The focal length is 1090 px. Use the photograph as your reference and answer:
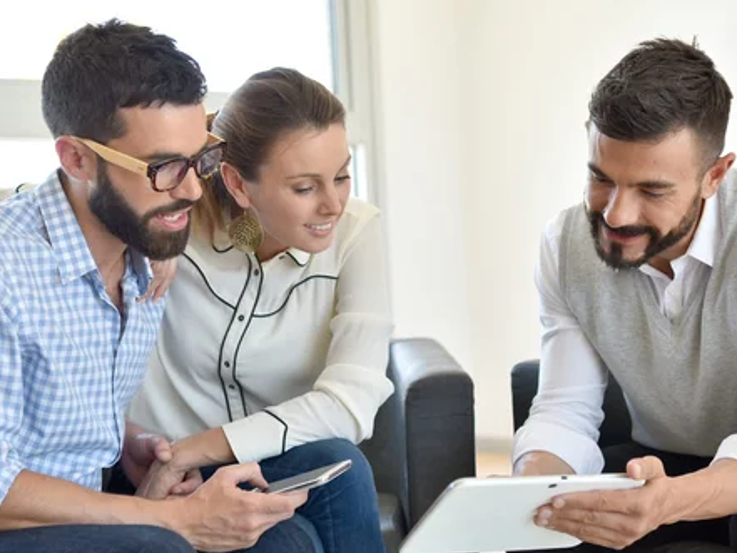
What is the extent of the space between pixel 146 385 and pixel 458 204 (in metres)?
2.29

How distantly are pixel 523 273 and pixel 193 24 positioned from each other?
1439 mm

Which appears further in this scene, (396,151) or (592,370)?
(396,151)

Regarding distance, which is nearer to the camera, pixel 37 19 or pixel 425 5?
pixel 37 19

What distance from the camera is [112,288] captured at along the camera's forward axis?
164 centimetres

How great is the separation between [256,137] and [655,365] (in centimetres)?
79

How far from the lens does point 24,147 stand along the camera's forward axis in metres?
3.01

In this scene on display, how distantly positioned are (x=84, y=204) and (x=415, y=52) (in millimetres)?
2470

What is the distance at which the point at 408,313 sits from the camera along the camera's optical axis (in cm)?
386

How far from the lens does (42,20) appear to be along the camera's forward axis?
10.0ft

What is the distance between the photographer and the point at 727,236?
1777mm

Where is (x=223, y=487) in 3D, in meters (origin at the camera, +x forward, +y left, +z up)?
(1.47, 0.20, -0.28)

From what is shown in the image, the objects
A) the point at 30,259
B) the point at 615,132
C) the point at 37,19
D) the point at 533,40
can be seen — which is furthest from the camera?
the point at 533,40

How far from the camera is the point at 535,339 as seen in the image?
390 centimetres

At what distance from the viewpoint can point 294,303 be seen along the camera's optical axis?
197 cm

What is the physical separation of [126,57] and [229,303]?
20.5 inches

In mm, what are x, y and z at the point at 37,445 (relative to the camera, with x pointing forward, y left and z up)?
(1483, 450, -229)

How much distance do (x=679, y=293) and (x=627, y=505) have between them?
47 centimetres

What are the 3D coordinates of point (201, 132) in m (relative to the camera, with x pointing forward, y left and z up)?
(1.63, 0.25, 0.21)

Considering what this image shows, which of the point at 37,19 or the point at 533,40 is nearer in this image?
the point at 37,19

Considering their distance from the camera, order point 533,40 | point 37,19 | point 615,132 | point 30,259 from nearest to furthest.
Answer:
point 30,259 → point 615,132 → point 37,19 → point 533,40

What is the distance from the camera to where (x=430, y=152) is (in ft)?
12.9

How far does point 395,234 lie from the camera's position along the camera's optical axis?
3.81 m
